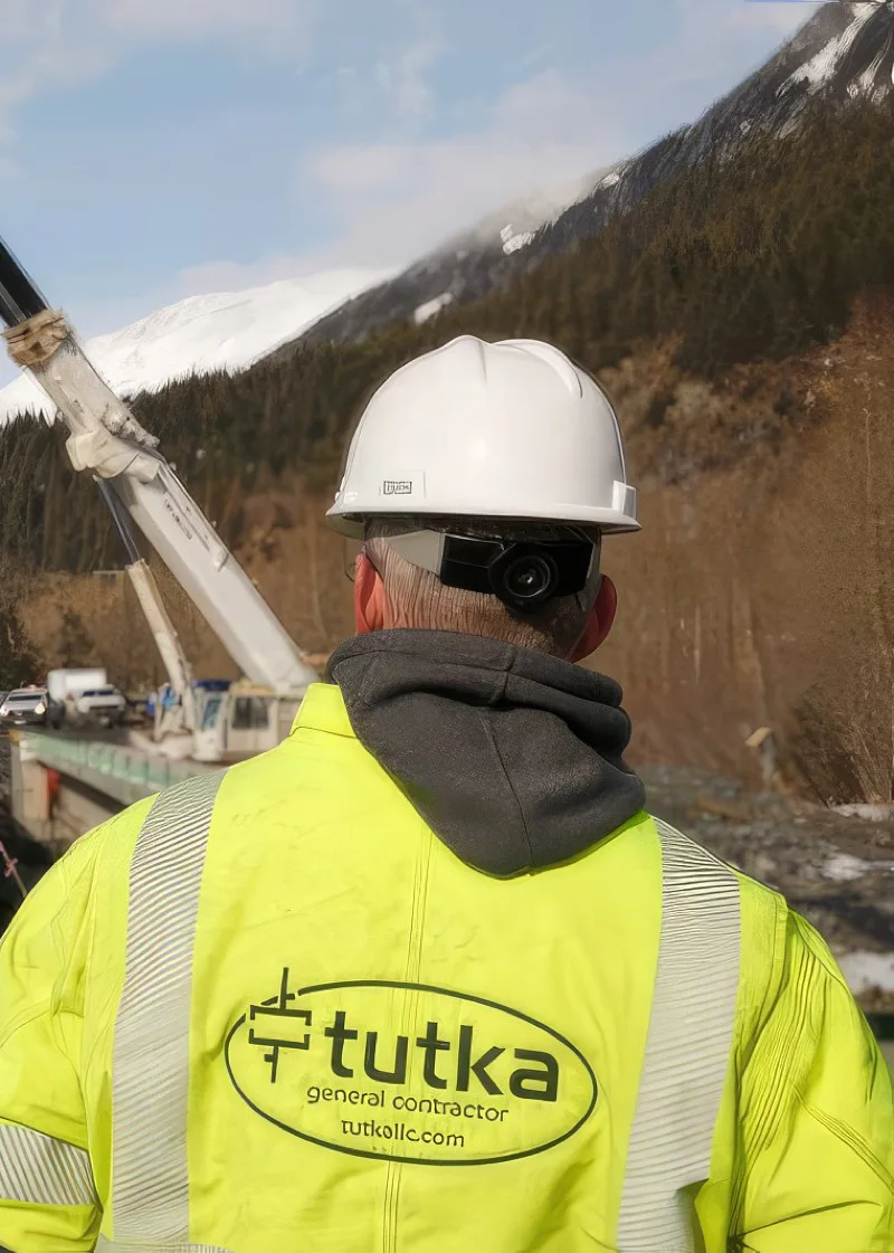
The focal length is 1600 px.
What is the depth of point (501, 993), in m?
1.132
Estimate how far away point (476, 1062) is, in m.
1.134
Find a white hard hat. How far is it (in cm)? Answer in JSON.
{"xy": [487, 443], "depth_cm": 135.0}
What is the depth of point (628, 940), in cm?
114.9
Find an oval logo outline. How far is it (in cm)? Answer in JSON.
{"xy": [402, 1157], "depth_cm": 113.5}
